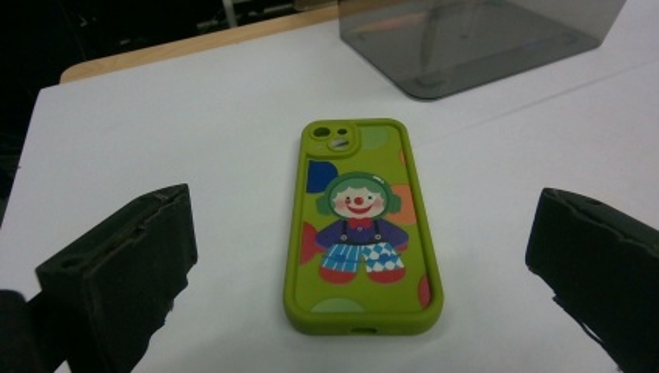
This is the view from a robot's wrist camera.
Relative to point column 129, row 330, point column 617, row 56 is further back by 0.255 m.
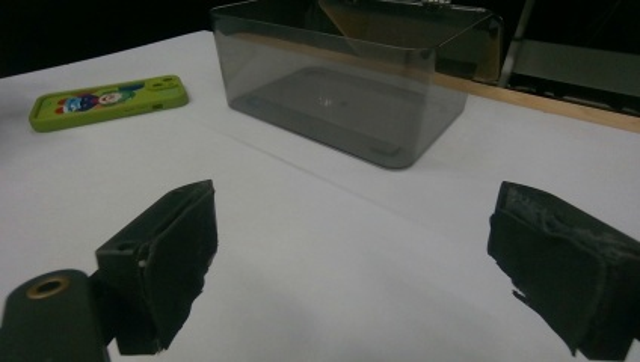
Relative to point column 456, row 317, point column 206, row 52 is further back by 0.367 m.
